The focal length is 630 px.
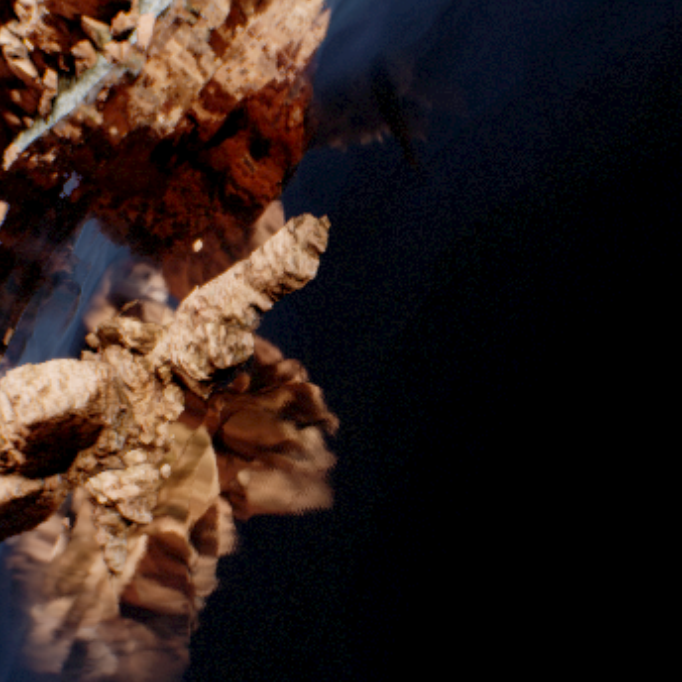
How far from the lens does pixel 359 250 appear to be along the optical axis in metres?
14.3

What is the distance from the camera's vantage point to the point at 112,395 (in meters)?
18.7

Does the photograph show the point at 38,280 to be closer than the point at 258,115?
No

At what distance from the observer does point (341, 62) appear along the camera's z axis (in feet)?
64.7

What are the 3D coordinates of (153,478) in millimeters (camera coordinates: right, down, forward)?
(-4497, 3402, 15725)

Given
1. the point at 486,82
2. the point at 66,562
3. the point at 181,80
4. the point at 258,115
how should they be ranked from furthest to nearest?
1. the point at 181,80
2. the point at 258,115
3. the point at 66,562
4. the point at 486,82

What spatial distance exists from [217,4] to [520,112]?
1049 inches

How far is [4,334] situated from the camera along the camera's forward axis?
32582 millimetres

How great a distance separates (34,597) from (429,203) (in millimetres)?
14524

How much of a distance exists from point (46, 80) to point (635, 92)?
5238cm

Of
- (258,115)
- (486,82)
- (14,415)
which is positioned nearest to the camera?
(486,82)

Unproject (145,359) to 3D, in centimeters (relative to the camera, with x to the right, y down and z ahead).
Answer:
(-543, 58, 1843)

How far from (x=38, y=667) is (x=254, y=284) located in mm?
10591

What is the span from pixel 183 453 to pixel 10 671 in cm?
732

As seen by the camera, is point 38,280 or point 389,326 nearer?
point 389,326

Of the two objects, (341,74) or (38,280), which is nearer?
(341,74)

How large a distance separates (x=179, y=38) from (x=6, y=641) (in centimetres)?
3102

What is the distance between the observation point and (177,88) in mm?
31666

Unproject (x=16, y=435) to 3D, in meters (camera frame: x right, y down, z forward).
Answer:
(-9.08, 2.72, 18.60)

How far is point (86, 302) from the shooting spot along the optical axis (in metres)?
26.0

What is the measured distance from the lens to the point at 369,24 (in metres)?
19.6

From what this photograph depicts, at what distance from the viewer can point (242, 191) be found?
804 inches

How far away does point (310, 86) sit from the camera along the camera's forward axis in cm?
2060
